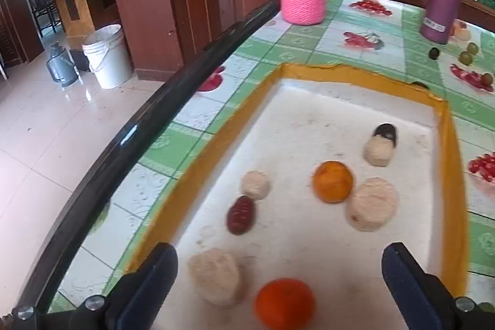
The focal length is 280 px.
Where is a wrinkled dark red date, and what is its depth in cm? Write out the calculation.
Pixel: (241, 214)
Edge pixels: (239, 234), (242, 195)
Apparent size = √((242 − 239)² + (234 − 195)²) = 39 px
Actual size ≈ 2.9 cm
Distance from the camera = focal length × actual size ÷ apparent size = 280 × 2.9 ÷ 39 = 20.8 cm
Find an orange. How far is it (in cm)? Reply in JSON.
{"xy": [283, 302], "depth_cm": 14.2}
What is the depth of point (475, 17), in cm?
86.5
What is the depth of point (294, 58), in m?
0.351
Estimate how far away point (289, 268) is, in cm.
18.1
